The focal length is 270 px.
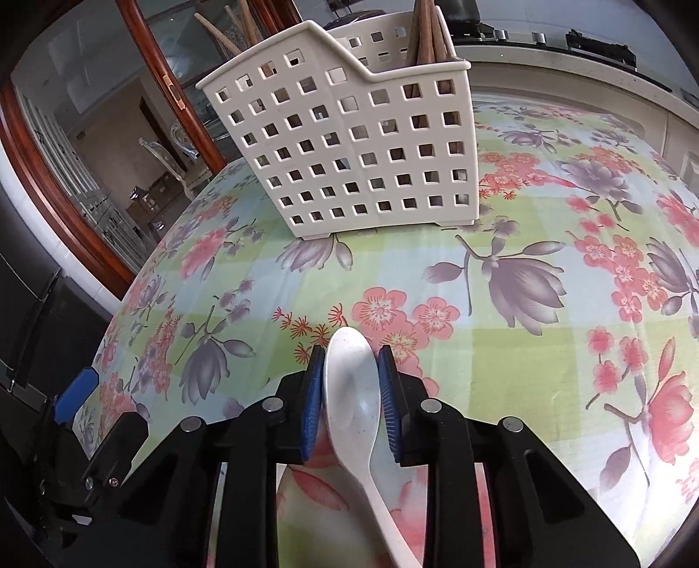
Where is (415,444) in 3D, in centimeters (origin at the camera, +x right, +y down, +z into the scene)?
(1.9, 4.5, 6.8)

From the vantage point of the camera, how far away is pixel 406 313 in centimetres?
14.6

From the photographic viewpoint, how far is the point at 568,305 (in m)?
0.112

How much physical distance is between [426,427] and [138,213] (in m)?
5.860

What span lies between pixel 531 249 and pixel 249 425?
174 millimetres

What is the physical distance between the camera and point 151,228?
348.5 cm

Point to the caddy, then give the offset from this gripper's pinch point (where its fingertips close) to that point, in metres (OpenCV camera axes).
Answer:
[350,144], offset (-0.002, -0.119, 0.009)

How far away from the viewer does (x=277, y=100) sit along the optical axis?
0.397 ft

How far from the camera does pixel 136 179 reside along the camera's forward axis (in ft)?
12.751

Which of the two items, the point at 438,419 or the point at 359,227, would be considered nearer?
the point at 438,419

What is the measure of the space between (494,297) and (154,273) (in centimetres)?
40.3

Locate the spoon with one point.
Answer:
(353, 384)

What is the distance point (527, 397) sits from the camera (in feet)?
0.316

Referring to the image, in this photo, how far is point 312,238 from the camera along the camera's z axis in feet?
0.704

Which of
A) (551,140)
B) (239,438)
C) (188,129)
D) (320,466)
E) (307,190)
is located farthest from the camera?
(188,129)

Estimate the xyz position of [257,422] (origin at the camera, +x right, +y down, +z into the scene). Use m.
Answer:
(-0.028, 0.040, 0.071)

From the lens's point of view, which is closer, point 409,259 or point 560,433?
point 560,433

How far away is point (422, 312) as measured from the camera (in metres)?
0.143

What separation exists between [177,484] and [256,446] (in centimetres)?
2.6
